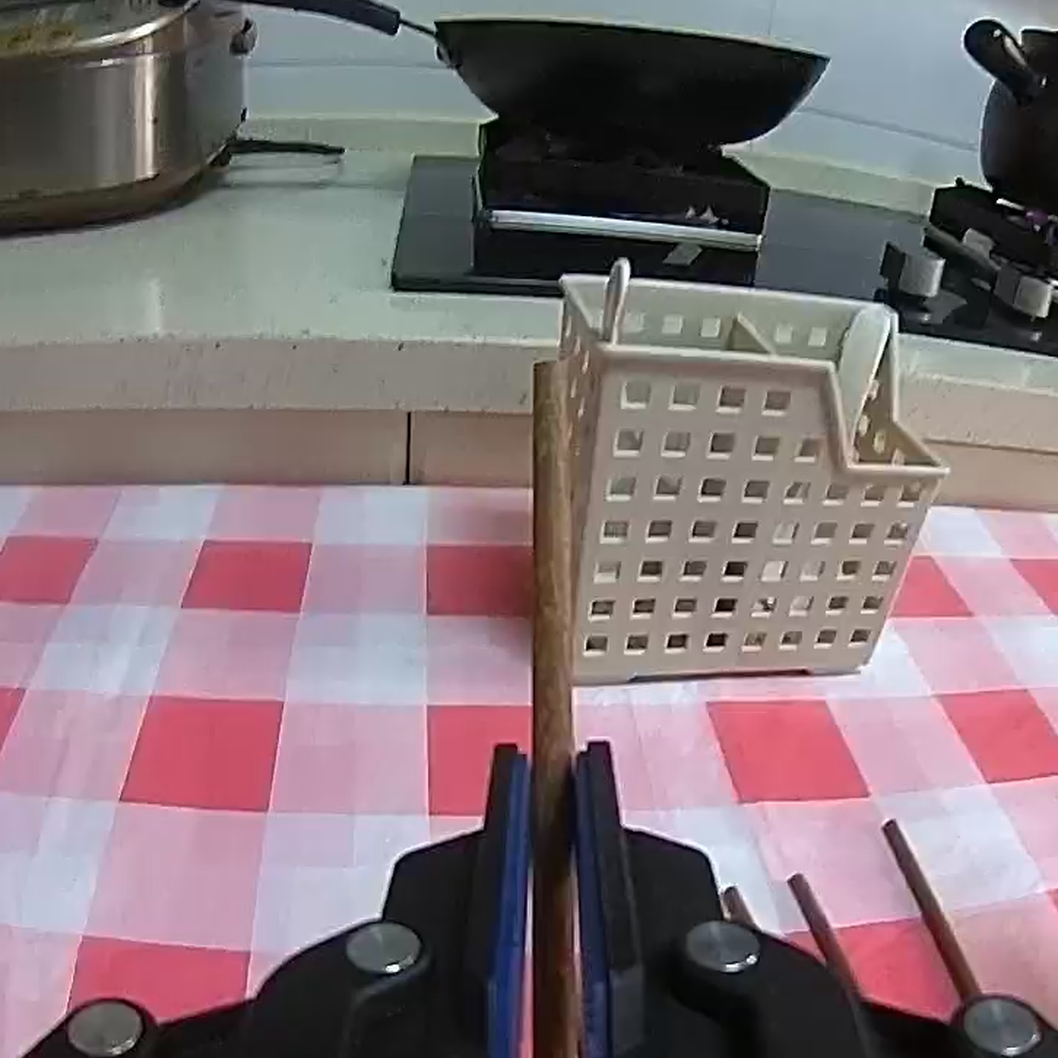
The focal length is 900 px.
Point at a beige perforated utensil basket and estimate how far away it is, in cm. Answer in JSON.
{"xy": [747, 523], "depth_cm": 33.4}
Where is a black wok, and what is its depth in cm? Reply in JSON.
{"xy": [553, 75], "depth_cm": 55.8}
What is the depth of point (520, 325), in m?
0.45
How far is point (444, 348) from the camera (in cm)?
42.0
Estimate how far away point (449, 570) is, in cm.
42.6
